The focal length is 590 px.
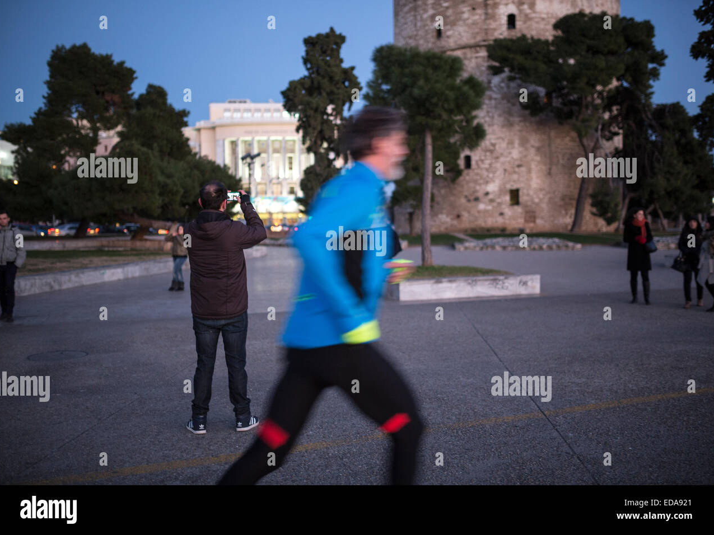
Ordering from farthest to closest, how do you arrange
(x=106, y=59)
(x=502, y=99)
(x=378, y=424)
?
(x=502, y=99)
(x=106, y=59)
(x=378, y=424)

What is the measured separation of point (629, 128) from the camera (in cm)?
4512

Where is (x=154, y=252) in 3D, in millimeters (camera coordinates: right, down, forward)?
(-9518, -723, 27847)

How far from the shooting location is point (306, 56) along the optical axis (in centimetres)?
3818

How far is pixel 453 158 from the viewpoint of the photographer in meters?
44.5

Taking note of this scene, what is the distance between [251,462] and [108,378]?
4.13 meters

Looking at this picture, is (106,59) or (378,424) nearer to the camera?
(378,424)

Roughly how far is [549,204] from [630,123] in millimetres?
8275

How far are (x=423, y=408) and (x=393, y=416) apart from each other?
8.35 ft

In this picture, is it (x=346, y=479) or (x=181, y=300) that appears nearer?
(x=346, y=479)

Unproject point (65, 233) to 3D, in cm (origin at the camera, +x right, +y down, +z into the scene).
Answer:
(-2637, -312, 5368)

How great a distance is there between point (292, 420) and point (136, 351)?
212 inches

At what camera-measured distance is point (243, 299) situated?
438cm

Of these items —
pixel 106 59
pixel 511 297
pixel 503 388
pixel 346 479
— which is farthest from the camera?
pixel 106 59

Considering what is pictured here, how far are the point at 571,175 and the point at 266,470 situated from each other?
48955 millimetres

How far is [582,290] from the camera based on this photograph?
1290cm

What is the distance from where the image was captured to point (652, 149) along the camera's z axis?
43.2m

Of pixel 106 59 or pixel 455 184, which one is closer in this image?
pixel 106 59

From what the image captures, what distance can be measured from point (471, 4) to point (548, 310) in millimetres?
42114

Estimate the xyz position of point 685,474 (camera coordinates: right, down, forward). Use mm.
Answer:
(1948, 1228, 3524)

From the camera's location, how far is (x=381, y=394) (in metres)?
2.45

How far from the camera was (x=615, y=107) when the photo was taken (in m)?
45.1

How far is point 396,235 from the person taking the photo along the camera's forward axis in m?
2.75
